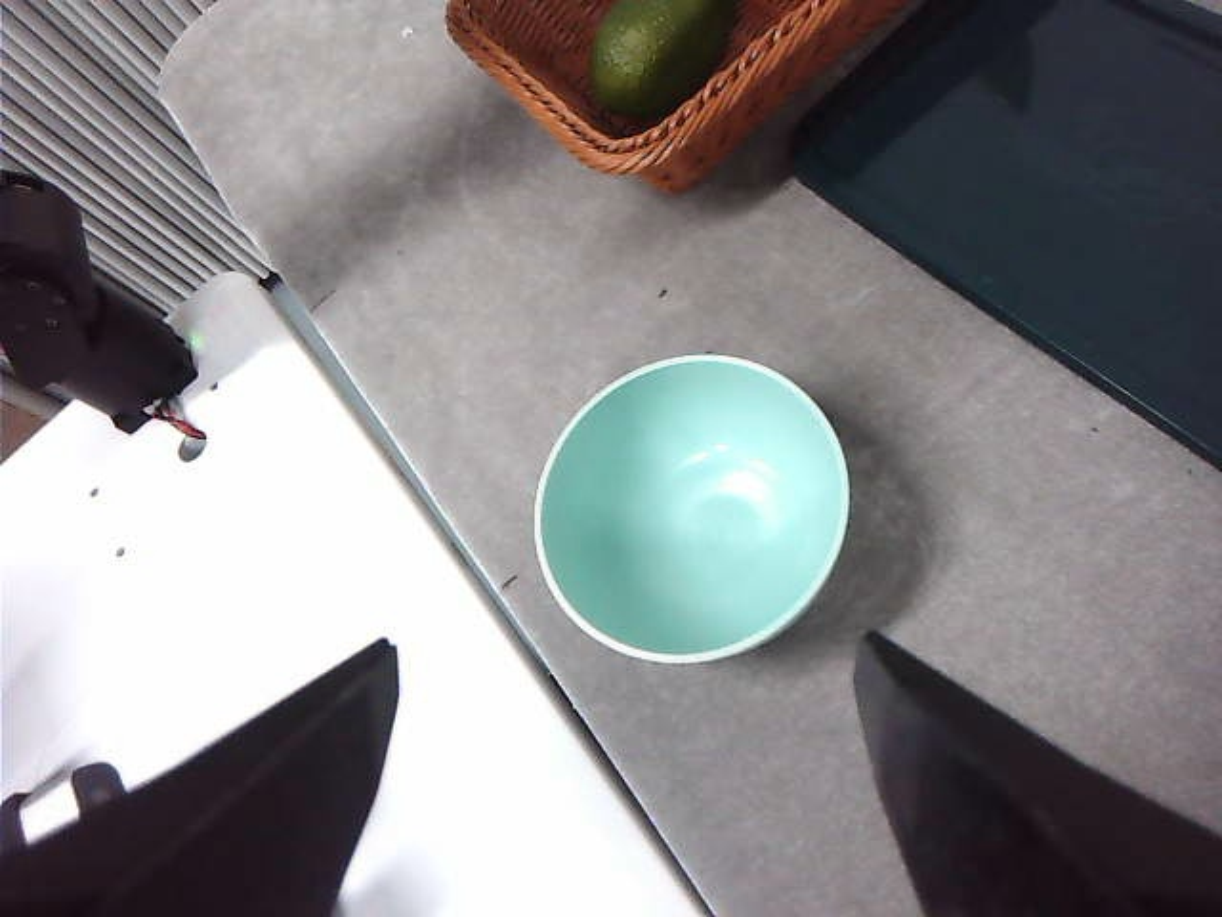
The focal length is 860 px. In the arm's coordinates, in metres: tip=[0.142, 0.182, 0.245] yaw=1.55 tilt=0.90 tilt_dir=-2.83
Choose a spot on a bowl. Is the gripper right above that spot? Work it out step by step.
Bowl: at (692, 516)
Going straight down, the gripper lands at: (854, 804)
Error right in the image: about -0.054 m
Error up in the image: about 0.115 m
Image right, in the arm's axes = (cos(yaw), sin(yaw)) = (cos(1.55), sin(1.55)) = (0.021, 1.000)
Image up, in the arm's axes = (-sin(yaw), cos(yaw)) = (-1.000, 0.021)
Move = error right * image right + error up * image up = -0.054 * (0.021, 1.000) + 0.115 * (-1.000, 0.021) = (-0.116, -0.052) m
Target = tip + move = (0.142, 0.182) + (-0.116, -0.052) = (0.026, 0.130) m
Length of the move = sqrt((-0.116)^2 + (-0.052)^2) = 0.127 m
Lined up (within 0.02 m)? 0.127 >= 0.02, so no
